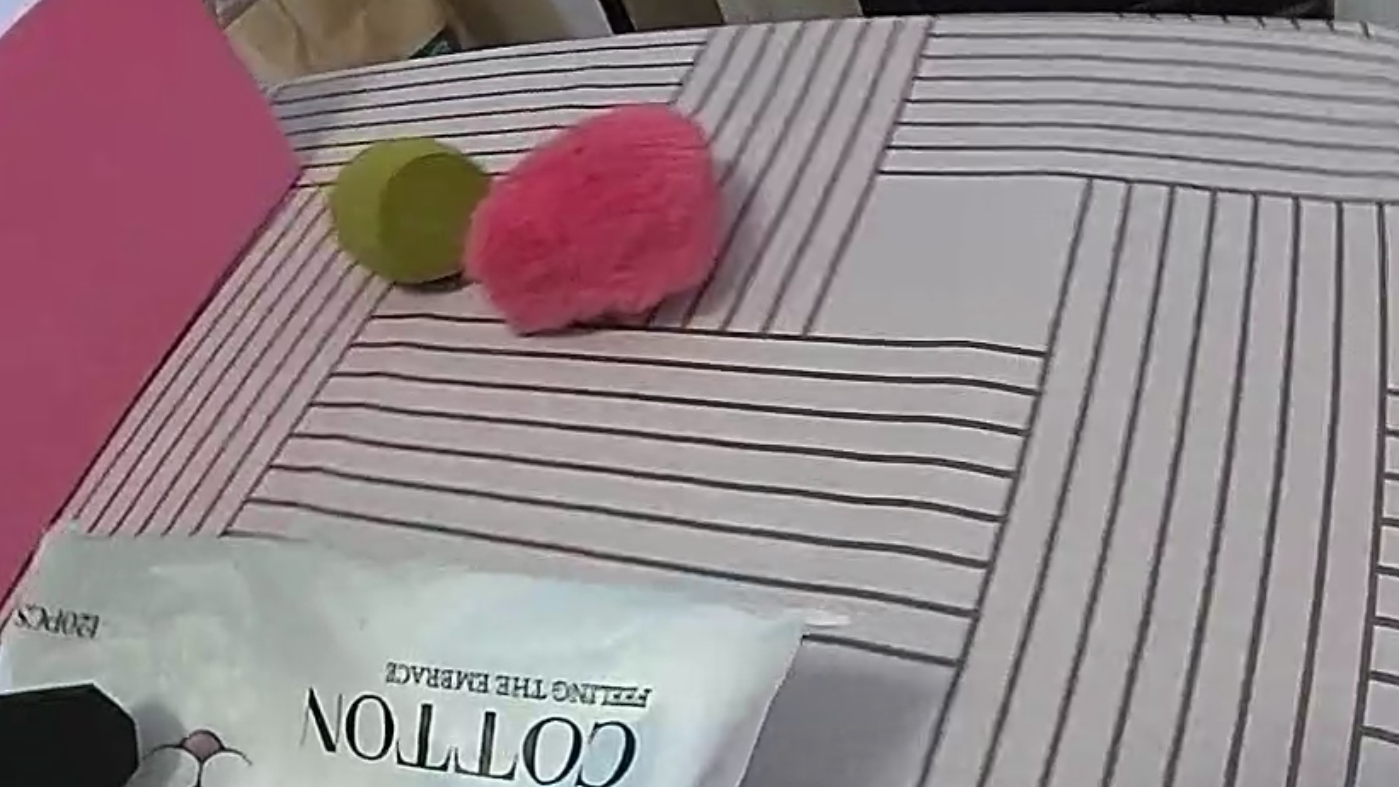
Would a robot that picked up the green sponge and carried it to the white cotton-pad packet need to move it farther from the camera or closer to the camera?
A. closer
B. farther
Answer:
A
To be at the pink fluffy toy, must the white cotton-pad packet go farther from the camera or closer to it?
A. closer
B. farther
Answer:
B
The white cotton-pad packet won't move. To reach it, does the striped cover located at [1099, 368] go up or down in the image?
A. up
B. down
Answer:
B
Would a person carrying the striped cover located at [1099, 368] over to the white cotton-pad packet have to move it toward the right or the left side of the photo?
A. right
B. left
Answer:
B
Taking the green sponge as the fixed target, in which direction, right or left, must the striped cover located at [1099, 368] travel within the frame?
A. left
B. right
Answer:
A
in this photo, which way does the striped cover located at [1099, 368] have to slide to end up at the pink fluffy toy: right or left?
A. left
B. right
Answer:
A
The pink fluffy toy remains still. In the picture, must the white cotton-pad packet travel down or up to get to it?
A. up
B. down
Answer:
A
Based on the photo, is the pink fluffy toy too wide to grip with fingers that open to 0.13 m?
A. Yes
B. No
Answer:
B
